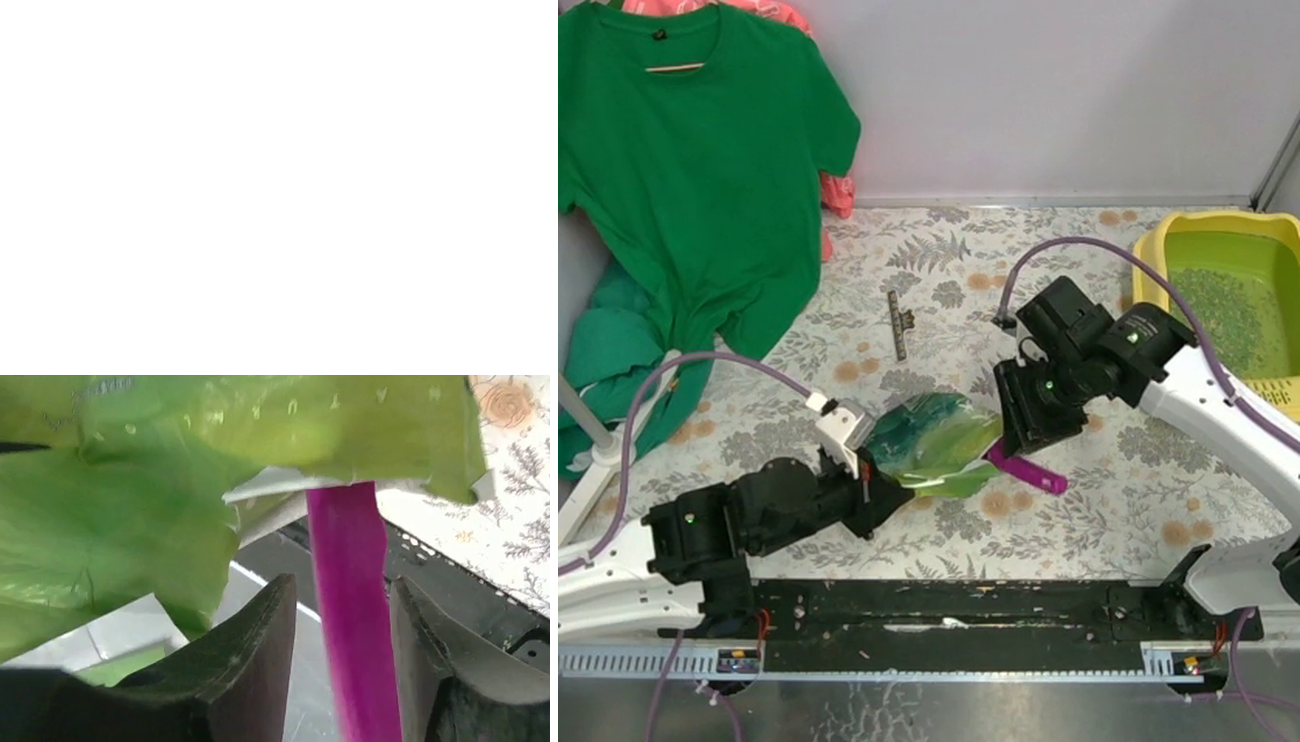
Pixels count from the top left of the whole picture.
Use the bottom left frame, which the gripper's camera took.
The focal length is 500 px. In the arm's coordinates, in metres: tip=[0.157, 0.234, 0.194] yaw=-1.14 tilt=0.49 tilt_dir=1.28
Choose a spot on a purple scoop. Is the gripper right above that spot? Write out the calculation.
Purple scoop: at (350, 575)
Spot straight below the gripper: (464, 395)
Error right in the picture ≈ 0.004 m
Error up in the picture ≈ 0.009 m, ignoring height (the point only appears below the landing spot because of the viewpoint)
Picture right, in the arm's axes = (cos(yaw), sin(yaw)) = (cos(-1.14), sin(-1.14)) = (0.418, -0.909)
Picture up, in the arm's axes = (-sin(yaw), cos(yaw)) = (0.909, 0.418)
Move = error right · picture right + error up · picture up = 0.004 · (0.418, -0.909) + 0.009 · (0.909, 0.418) = (0.010, 0.000) m
Goal = tip + move = (0.157, 0.234) + (0.010, 0.000) = (0.167, 0.234) m
Length of the move = √(0.010² + 0.000²) = 0.010 m
Lined up (within 0.02 m)? 0.010 < 0.02, so yes
